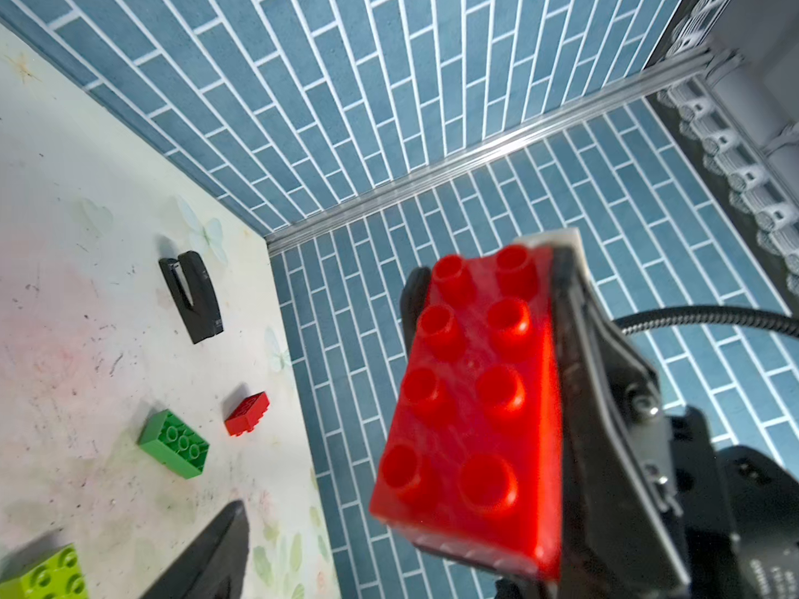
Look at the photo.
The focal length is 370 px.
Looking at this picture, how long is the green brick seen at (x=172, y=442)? Approximately 3 in
